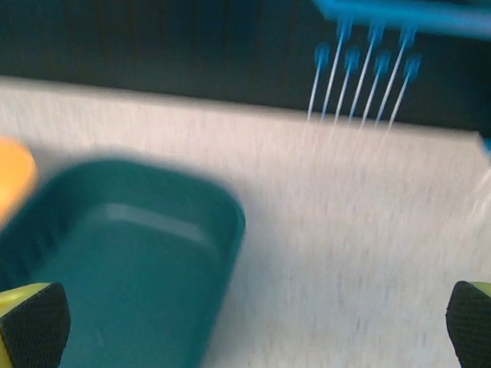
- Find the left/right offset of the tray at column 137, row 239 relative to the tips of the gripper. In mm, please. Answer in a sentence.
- In the left-right direction, the tray at column 137, row 239 is displaced from the claw by 104 mm left.
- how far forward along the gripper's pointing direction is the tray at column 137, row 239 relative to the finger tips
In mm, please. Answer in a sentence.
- Only counting the approach direction, the tray at column 137, row 239 is forward of the fingertip plane by 211 mm.
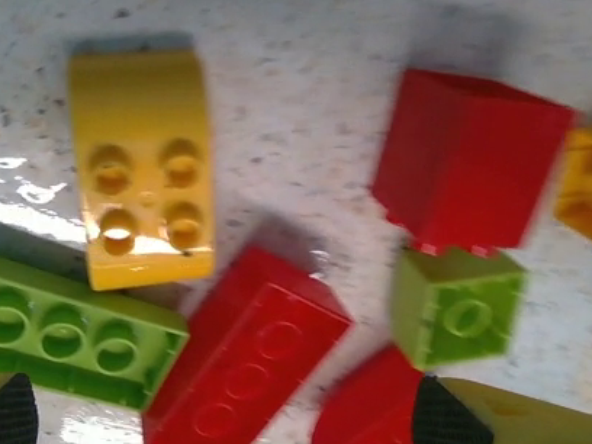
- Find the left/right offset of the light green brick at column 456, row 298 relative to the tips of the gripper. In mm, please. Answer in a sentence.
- In the left-right direction, the light green brick at column 456, row 298 is displaced from the claw by 68 mm right.
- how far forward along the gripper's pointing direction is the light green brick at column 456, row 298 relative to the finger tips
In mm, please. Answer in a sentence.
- Only counting the approach direction, the light green brick at column 456, row 298 is forward of the fingertip plane by 68 mm.
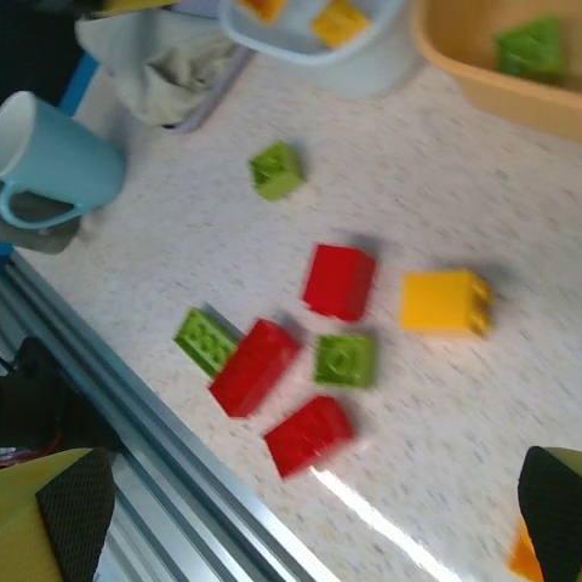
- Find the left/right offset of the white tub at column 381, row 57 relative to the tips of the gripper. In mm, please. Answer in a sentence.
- In the left-right direction, the white tub at column 381, row 57 is displaced from the claw by 42 mm right.
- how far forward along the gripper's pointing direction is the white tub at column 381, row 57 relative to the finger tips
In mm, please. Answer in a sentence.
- Only counting the approach direction, the white tub at column 381, row 57 is forward of the fingertip plane by 256 mm.
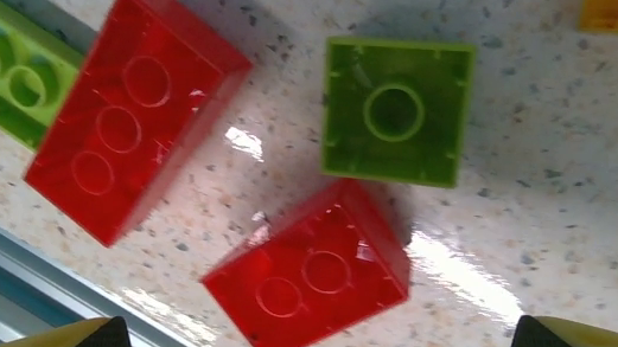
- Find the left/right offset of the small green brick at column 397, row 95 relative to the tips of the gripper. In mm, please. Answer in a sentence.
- In the left-right direction, the small green brick at column 397, row 95 is displaced from the claw by 18 mm right.
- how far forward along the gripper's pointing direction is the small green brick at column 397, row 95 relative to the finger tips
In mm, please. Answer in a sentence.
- Only counting the approach direction, the small green brick at column 397, row 95 is forward of the fingertip plane by 35 mm.
